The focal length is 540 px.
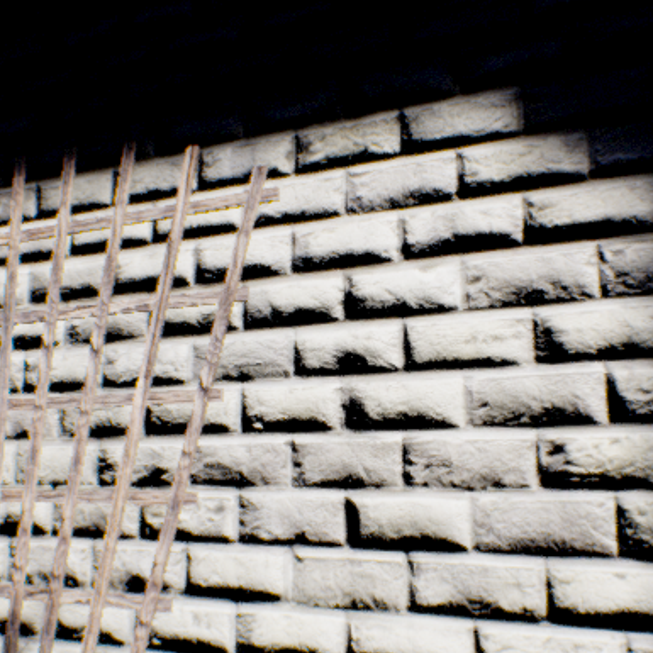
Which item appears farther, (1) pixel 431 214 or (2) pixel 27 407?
(2) pixel 27 407

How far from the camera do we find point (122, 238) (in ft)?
4.78

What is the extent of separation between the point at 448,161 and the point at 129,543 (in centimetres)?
111

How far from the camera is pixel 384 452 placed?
1079 millimetres

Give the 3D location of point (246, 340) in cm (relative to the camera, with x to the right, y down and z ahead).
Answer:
(-17, 3, 126)

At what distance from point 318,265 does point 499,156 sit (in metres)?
0.44

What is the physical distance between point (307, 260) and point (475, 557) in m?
0.71

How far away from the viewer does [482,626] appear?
94 cm

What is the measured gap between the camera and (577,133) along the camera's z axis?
1048mm

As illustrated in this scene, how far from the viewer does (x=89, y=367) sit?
1.38 meters

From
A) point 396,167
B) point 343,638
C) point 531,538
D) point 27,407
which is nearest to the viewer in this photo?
point 531,538

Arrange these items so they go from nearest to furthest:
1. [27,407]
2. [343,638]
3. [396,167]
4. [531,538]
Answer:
[531,538] → [343,638] → [396,167] → [27,407]

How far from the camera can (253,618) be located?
3.68 ft

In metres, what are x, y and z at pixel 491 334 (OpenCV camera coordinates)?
(0.33, 0.02, 1.04)

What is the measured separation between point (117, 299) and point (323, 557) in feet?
2.66

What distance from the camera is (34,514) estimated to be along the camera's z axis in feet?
4.60

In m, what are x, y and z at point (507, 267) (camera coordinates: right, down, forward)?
(0.36, -0.12, 1.05)

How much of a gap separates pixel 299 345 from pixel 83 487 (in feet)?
2.13

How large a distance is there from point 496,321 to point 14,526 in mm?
1281

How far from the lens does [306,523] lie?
1.12 meters

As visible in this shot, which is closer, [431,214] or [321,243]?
[431,214]

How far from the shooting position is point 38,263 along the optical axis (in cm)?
156
